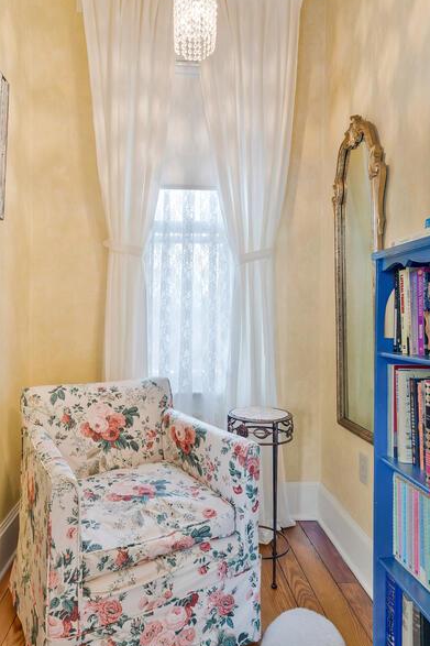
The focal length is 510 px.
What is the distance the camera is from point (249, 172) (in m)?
2.75

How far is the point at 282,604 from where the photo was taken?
2.08 meters

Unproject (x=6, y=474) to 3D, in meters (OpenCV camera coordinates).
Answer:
(-0.97, 0.70, 2.36)

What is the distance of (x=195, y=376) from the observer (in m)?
2.84

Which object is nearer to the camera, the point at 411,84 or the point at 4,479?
the point at 411,84

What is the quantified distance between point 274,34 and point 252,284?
137cm

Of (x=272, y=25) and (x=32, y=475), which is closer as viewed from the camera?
(x=32, y=475)

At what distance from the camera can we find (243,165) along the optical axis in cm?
274

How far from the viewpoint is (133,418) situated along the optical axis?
2.31m

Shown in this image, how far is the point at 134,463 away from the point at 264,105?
1.97 m

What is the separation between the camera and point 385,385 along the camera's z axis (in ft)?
5.06

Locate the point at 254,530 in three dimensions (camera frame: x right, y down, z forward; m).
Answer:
(0.14, 0.73, 1.83)

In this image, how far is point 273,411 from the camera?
253 centimetres

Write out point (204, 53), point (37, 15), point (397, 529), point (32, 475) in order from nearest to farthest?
point (397, 529) → point (32, 475) → point (204, 53) → point (37, 15)

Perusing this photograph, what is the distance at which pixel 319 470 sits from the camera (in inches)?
116

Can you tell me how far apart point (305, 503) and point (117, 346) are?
4.55ft

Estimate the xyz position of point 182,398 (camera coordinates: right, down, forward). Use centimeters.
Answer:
(-18, 41, 281)

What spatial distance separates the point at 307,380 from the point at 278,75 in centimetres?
170

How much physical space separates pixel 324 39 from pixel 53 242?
75.6 inches

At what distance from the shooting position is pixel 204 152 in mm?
2814

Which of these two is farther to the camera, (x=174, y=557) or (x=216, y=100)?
(x=216, y=100)

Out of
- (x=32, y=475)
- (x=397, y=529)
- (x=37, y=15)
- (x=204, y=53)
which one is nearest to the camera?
(x=397, y=529)

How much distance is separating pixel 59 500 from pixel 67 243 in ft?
5.41
